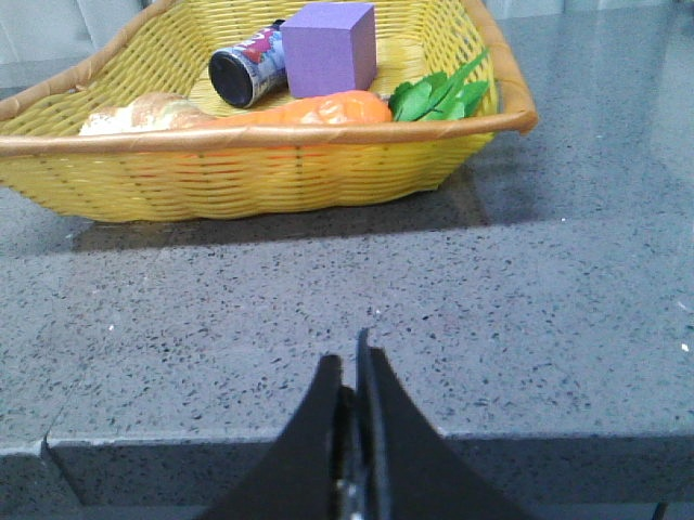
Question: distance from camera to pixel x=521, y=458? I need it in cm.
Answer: About 17.5 cm.

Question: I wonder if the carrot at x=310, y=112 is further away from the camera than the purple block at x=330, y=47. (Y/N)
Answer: N

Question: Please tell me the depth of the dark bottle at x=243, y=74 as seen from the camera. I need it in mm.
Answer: It's 426 mm away.

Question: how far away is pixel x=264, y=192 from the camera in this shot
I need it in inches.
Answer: That's 10.8 in.

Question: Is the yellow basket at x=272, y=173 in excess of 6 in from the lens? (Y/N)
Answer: Y

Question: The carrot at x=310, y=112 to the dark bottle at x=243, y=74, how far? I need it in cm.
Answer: 18.9 cm

